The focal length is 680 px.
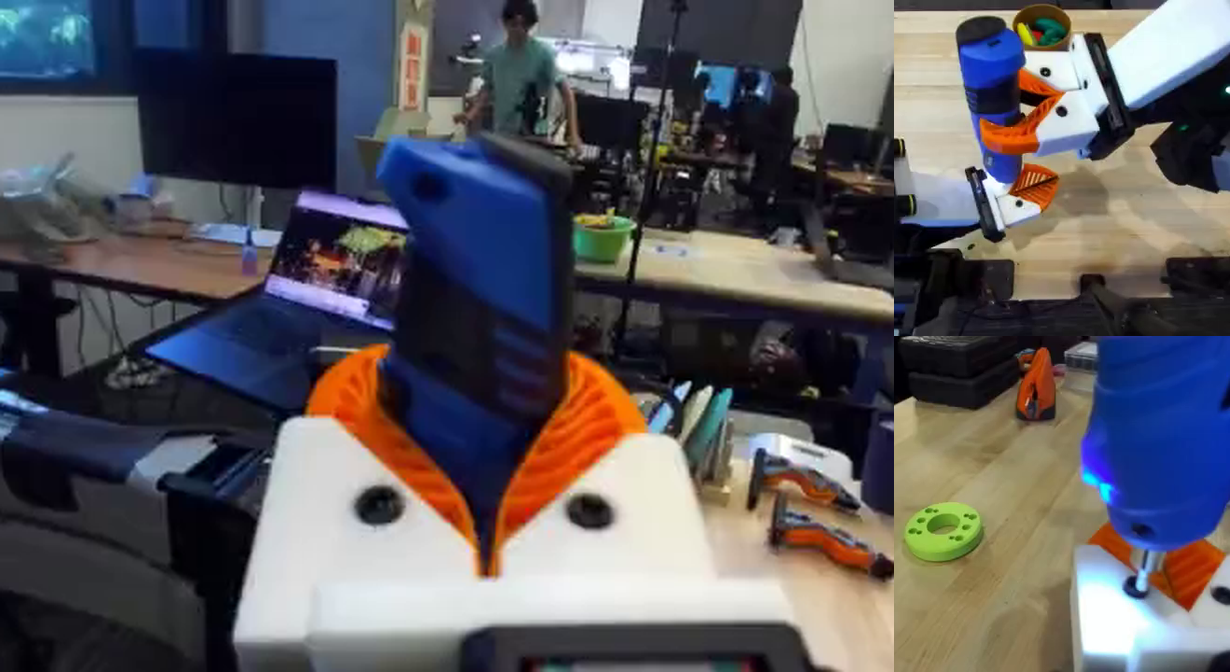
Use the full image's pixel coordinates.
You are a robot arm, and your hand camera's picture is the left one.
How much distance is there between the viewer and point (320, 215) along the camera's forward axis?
3.793ft

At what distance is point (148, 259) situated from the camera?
167.0 centimetres

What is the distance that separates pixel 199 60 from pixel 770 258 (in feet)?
6.43

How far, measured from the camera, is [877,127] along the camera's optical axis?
5.29m

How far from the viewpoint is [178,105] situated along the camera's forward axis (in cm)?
181.8

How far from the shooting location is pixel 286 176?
1805 mm

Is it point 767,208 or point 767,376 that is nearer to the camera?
point 767,376

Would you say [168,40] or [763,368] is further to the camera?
[168,40]

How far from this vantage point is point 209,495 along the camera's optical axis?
0.35m

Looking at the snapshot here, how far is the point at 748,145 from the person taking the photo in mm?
4831

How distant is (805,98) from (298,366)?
5725 millimetres

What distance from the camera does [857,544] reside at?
2.221 feet

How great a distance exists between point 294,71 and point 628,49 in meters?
4.09

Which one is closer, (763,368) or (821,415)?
(821,415)

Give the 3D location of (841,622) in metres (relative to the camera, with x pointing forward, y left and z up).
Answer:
(0.600, -0.354, -0.257)

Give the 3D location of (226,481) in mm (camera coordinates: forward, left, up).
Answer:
(364, 116, -76)

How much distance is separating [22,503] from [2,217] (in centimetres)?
158.5
